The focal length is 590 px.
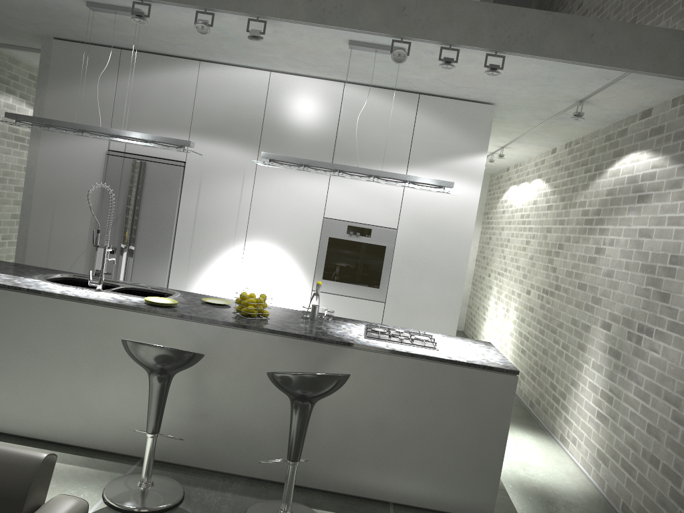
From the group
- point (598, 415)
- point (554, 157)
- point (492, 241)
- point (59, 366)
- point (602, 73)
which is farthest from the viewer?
point (492, 241)

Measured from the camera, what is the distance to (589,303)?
533 cm

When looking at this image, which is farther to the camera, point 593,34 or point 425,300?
point 425,300

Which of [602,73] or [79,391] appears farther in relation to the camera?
[602,73]

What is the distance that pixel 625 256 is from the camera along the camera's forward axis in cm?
474

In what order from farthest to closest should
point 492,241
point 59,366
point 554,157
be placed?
point 492,241 > point 554,157 > point 59,366

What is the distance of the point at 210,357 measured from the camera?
374cm

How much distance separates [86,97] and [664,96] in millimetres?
4969

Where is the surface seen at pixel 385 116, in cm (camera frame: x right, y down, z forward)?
(40, -130, 548)

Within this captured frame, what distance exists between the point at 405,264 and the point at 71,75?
11.9ft

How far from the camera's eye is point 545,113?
18.1ft

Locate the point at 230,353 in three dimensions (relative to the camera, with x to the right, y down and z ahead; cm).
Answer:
(-71, 61, 374)

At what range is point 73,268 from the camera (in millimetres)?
5708

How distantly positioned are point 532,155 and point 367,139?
354cm

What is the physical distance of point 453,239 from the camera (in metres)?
5.51

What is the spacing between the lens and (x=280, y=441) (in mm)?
3751

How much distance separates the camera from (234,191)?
5.59 meters

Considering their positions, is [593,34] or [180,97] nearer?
[593,34]

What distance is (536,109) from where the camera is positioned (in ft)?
17.8

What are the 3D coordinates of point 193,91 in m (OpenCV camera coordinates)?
(-1.39, -1.55, 5.56)

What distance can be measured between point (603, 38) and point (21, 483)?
4058 millimetres

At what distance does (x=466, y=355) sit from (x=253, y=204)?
8.67 ft

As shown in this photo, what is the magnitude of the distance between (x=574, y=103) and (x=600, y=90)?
0.50 metres
